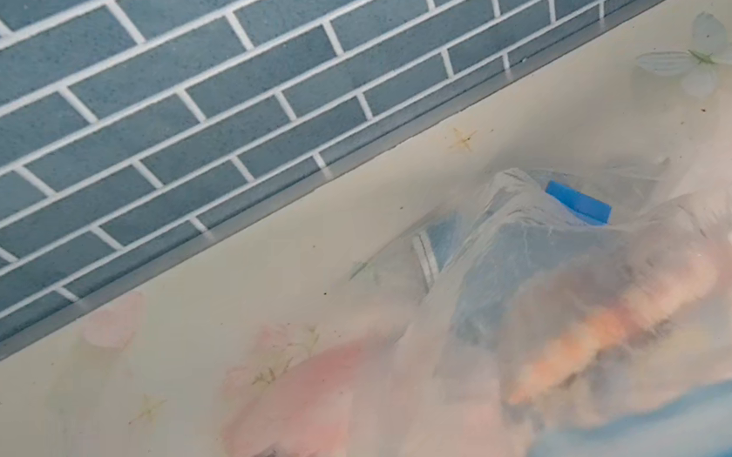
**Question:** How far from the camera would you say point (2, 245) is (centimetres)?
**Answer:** 54 centimetres.

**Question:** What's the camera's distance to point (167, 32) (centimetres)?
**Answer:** 46 centimetres.

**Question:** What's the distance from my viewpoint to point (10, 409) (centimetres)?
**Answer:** 57 centimetres.

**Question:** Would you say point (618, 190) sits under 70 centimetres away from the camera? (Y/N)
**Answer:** Y.

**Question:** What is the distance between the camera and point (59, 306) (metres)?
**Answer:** 0.61 metres.

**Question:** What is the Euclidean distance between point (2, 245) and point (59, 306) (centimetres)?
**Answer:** 9 centimetres.

